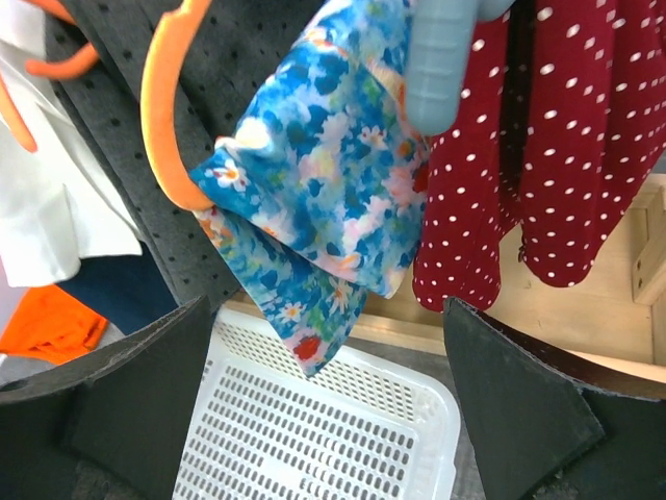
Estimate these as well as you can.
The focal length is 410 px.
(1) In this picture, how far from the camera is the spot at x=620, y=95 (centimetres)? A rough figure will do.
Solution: 18 centimetres
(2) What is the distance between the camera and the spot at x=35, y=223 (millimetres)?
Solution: 286 millimetres
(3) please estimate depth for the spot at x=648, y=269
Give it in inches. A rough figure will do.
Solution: 16 inches
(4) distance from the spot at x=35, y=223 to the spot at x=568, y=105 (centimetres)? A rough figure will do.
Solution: 33 centimetres
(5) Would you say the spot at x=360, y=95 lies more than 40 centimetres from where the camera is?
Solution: no
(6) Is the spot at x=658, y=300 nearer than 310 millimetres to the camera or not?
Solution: no
